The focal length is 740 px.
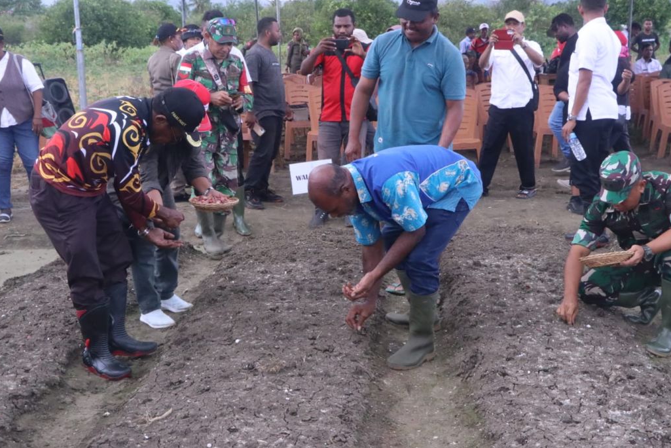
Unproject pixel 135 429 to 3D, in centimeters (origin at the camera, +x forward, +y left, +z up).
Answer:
(319, 85, -88)

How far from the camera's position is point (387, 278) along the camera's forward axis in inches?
212

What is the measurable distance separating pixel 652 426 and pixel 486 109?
6.51 m

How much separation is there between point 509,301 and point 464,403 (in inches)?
40.8

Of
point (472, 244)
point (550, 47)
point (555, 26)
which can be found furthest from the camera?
point (550, 47)

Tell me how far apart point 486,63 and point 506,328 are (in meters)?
3.83

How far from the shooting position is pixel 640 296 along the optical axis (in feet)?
14.2

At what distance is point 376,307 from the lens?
4.68 metres

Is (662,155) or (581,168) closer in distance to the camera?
(581,168)

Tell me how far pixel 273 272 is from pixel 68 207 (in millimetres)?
1831

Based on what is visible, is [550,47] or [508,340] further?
[550,47]

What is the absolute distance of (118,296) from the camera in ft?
13.3

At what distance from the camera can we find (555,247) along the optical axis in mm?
5571

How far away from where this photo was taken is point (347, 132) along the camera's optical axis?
6524 mm

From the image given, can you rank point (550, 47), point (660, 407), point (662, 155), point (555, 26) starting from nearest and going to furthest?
point (660, 407) → point (555, 26) → point (662, 155) → point (550, 47)

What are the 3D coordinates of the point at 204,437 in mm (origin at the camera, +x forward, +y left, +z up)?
(3067, 536, -873)

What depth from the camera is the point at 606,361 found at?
366 centimetres

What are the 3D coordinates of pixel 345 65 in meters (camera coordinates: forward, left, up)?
(6.26, -0.09, 1.35)

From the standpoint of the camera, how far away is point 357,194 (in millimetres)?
3208

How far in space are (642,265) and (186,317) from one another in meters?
2.71

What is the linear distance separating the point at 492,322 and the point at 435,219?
3.06ft

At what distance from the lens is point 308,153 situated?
8.74m

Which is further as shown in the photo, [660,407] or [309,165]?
[309,165]
